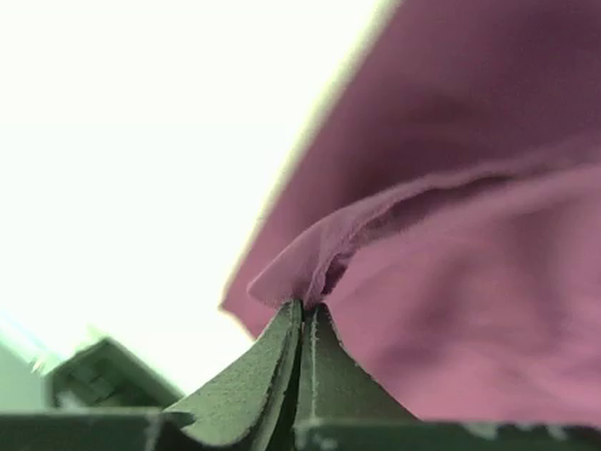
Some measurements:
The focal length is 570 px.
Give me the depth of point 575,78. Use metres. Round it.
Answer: Point 575,78 sits about 0.20 m away.
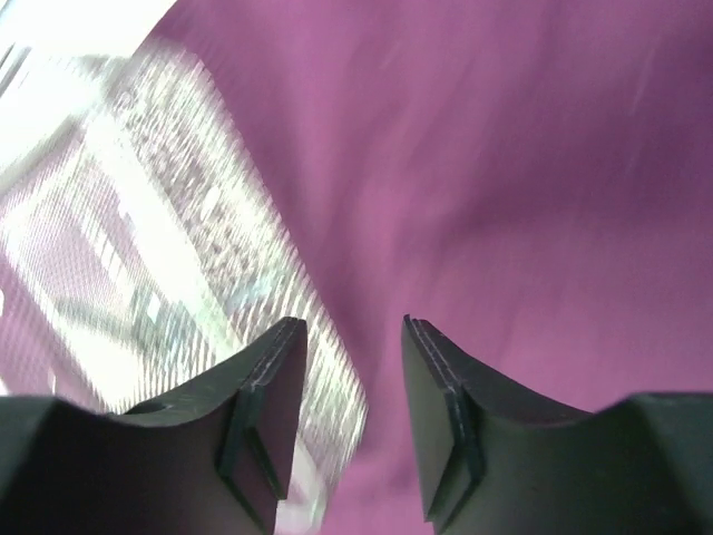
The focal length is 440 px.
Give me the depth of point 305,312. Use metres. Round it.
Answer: Point 305,312 sits about 0.23 m away.
